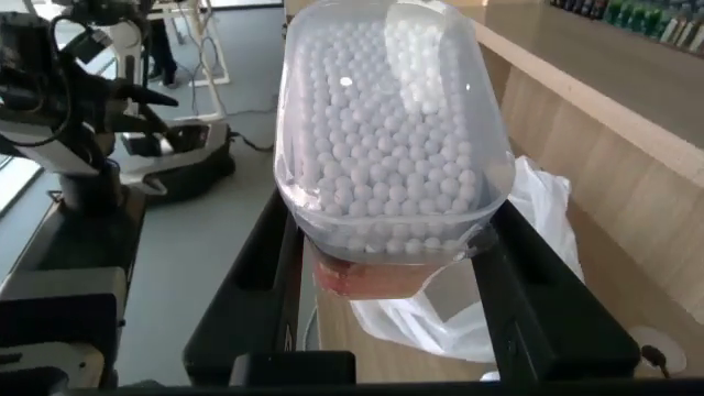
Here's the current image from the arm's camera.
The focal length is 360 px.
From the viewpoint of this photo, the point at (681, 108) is 0.330 m away.
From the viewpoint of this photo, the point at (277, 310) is 0.074 m away.
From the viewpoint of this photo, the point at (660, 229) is 0.488 m away.
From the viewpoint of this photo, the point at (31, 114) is 0.427 m away.
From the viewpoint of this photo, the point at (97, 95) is 0.459 m away.
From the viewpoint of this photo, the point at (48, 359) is 0.416 m away.
